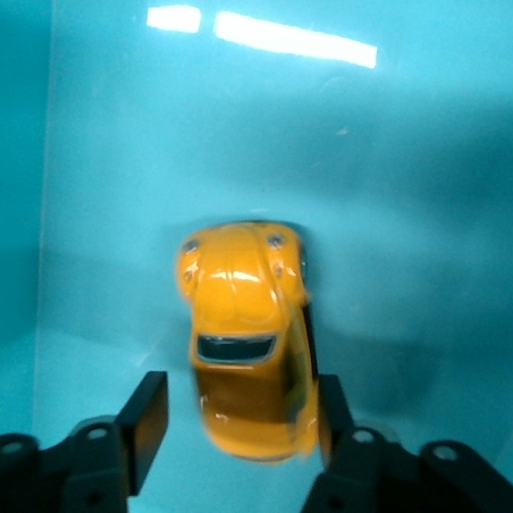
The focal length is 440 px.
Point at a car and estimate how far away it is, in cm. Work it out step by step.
Position in the image: (243, 343)
Opposite edges: (234, 223), (265, 461)
Apparent span = √((265 - 234)² + (461 - 223)²) = 240 px
Real span ≈ 8.7 cm
Depth = focal length × real span / apparent span = 440 × 8.7 / 240 = 15.9 cm
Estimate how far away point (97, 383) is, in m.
0.215
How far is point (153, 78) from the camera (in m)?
0.162
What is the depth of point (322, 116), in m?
0.157
